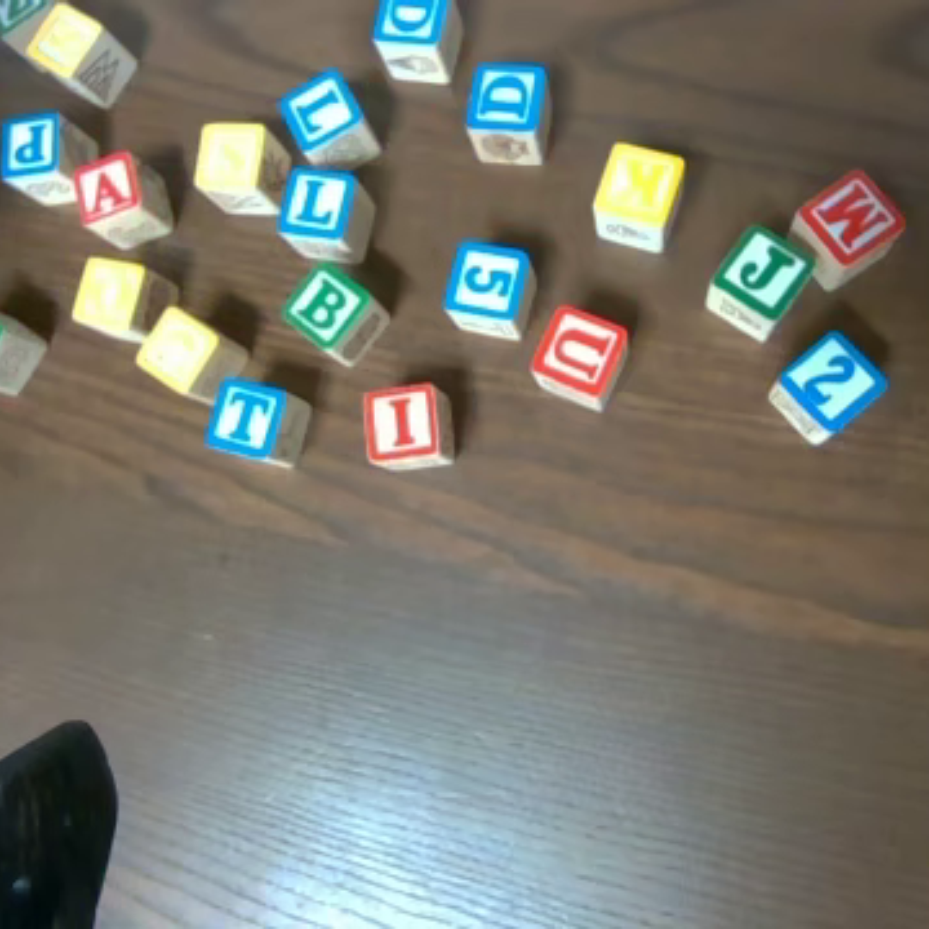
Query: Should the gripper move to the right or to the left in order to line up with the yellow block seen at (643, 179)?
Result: Right
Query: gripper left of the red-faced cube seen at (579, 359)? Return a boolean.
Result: True
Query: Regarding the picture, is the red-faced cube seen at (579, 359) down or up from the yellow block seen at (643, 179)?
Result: Down
